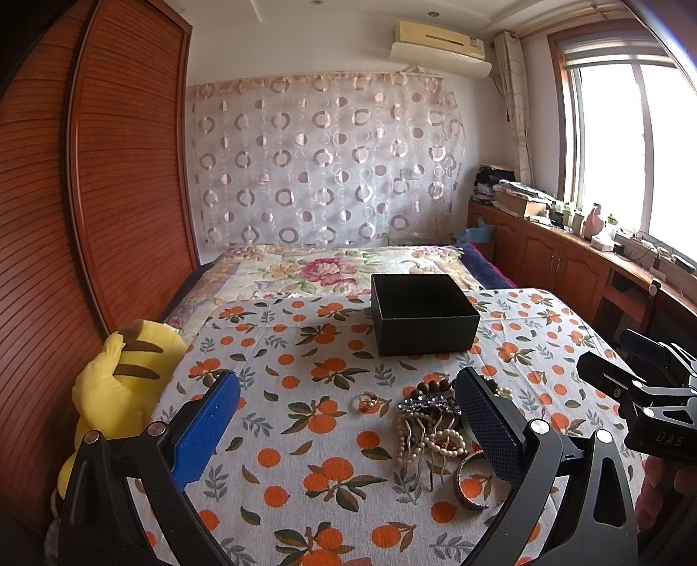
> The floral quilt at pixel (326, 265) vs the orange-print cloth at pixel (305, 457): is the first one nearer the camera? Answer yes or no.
no
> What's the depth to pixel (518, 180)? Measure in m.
1.744 m
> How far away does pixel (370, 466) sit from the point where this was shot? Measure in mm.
198 mm
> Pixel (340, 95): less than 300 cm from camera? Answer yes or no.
yes
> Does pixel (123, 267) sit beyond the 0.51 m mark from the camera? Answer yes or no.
yes
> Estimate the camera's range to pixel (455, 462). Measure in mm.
193 mm
